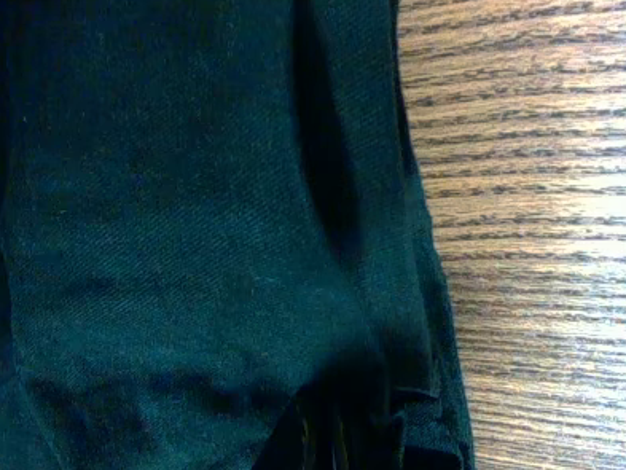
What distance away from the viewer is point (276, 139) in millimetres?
83

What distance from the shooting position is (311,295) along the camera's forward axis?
0.298ft

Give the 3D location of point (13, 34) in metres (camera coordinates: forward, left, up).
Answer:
(0.088, 0.050, 0.034)

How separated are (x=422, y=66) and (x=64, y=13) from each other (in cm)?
5.8

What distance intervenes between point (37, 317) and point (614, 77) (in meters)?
0.116

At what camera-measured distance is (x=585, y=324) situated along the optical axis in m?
0.078

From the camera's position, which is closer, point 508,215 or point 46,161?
point 508,215

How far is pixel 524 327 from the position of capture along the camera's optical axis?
82 millimetres

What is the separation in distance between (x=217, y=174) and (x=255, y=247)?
0.014 metres

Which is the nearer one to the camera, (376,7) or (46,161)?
(376,7)

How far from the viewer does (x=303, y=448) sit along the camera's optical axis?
73mm

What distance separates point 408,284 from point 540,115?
0.033 meters

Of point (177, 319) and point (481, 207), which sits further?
point (177, 319)

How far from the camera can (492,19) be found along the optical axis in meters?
0.069

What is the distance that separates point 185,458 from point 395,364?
0.056 meters

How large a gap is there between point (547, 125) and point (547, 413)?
0.049 metres

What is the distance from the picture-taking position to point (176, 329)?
10.3 centimetres

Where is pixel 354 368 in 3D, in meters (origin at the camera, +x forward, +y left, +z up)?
(0.093, -0.008, -0.024)

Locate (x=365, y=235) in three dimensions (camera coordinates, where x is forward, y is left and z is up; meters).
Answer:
(0.085, -0.009, 0.000)

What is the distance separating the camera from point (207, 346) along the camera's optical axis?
10.2 centimetres

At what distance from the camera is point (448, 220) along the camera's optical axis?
0.081 metres
